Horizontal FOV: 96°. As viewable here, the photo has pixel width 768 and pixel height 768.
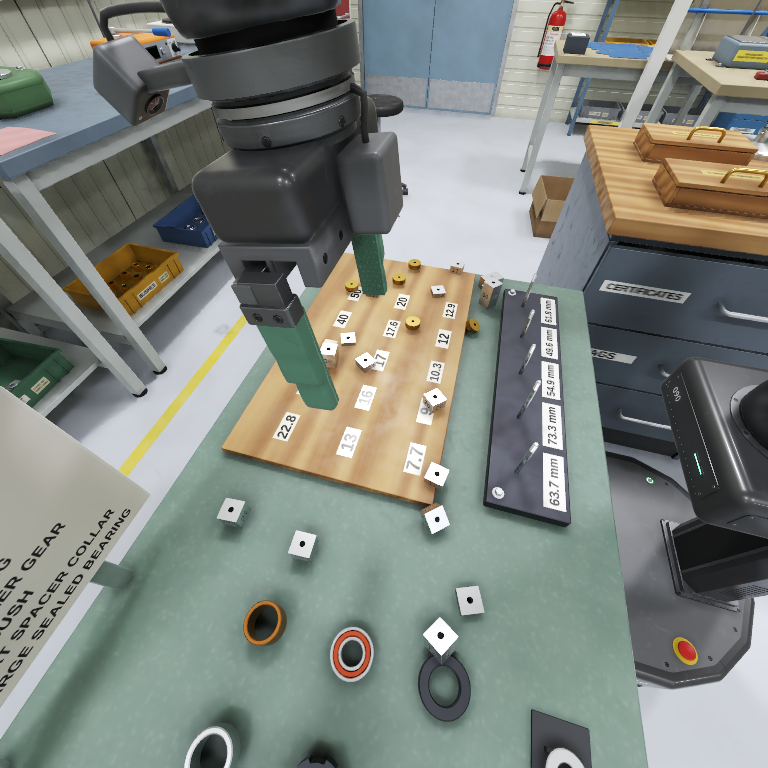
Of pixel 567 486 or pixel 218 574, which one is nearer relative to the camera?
pixel 218 574

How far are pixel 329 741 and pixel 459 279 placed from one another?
2.270 feet

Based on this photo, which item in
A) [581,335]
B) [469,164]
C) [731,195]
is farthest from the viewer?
[469,164]

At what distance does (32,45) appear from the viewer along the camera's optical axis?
144.4 cm

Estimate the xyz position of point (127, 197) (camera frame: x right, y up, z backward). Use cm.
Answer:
(-145.7, 105.9, -196.9)

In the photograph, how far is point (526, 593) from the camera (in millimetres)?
374

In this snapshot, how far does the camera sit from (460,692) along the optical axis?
31.7cm

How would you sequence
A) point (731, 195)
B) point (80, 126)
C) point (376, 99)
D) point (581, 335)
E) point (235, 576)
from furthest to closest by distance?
1. point (376, 99)
2. point (80, 126)
3. point (731, 195)
4. point (581, 335)
5. point (235, 576)

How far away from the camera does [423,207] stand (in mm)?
2548

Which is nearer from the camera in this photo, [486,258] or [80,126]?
[80,126]

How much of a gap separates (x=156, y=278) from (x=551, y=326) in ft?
5.311

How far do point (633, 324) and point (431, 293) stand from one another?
0.612m

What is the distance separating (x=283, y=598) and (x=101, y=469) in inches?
8.61

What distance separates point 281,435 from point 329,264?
36.1 cm

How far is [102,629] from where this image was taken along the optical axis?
0.351m

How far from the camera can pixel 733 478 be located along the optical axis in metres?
0.441

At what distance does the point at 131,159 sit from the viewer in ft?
6.381

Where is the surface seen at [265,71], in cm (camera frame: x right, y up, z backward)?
(-4.1, 10.8, -11.9)

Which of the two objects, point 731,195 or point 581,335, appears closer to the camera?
point 581,335

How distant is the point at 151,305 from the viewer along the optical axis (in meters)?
1.491

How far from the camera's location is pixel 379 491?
43.2cm

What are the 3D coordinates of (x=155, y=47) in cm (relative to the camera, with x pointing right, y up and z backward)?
(-99.4, 146.4, -150.8)

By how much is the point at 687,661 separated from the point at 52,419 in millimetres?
2129
